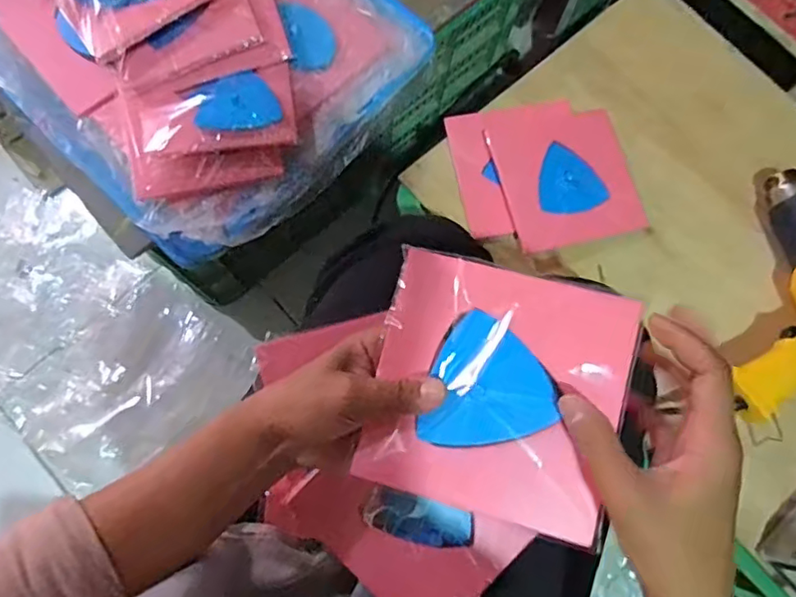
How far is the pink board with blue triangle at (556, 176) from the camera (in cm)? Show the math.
Endpoints: (538, 104), (584, 242)
True size ≈ 15.1 cm
Size in pixels = √((584 − 538)² + (242 − 104)²) = 145 px
Focal length ≈ 560 px
Depth = focal length × true size / size in pixels = 560 × 15.1 / 145 = 58.3 cm
